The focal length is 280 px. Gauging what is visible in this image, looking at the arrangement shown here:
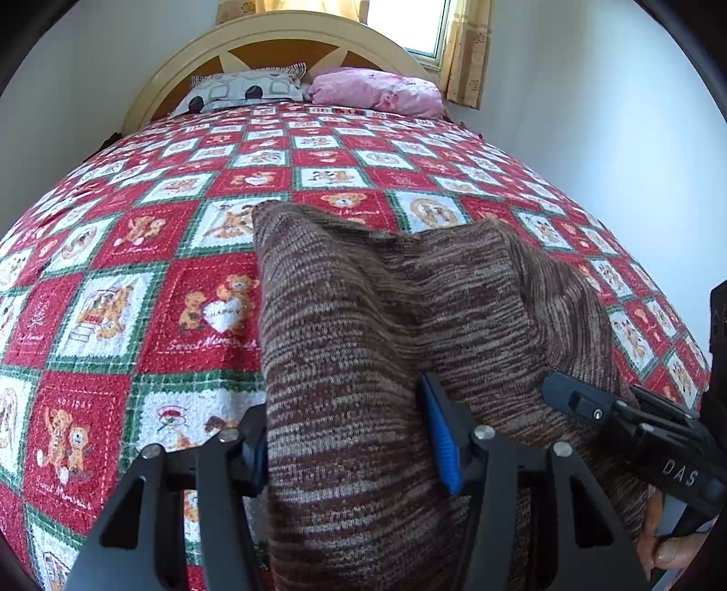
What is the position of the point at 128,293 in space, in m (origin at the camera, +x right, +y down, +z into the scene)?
(-0.160, -0.012, 0.147)

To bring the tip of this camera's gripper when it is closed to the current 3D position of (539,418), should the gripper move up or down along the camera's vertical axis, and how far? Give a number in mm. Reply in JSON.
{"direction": "down", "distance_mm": 19}

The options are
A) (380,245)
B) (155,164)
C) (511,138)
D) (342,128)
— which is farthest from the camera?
(511,138)

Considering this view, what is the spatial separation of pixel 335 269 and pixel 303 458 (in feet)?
0.225

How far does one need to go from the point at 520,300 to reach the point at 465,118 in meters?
1.814

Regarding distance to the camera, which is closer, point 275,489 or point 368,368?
point 275,489

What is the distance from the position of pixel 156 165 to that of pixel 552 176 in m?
1.927

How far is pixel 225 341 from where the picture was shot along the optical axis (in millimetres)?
136

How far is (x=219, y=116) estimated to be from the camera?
67.3 cm

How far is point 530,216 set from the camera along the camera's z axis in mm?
333

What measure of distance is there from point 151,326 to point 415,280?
15.7 centimetres

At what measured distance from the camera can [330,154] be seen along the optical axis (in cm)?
37.7

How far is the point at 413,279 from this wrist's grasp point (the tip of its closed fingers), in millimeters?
62

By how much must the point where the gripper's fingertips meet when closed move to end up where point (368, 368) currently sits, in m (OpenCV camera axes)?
(0.004, -0.016, -0.044)

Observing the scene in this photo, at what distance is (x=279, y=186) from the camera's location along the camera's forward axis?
270 mm

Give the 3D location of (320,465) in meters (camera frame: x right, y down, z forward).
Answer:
(-0.010, 0.043, 0.068)

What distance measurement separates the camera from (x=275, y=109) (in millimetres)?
725

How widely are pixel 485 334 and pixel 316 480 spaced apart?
10.3 cm

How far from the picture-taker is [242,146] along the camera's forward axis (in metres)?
0.398

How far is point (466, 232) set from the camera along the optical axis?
0.156 m

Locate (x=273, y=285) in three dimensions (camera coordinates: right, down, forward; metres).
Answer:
(-0.034, -0.010, 0.113)

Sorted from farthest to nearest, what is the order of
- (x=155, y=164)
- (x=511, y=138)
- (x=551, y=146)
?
(x=511, y=138) > (x=551, y=146) > (x=155, y=164)

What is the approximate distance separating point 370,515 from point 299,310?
0.070m

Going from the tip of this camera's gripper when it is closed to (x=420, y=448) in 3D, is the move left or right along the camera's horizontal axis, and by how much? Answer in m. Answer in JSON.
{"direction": "right", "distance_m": 0.022}

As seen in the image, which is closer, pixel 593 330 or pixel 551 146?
pixel 593 330

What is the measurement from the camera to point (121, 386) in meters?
0.106

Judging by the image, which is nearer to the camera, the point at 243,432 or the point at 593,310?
the point at 243,432
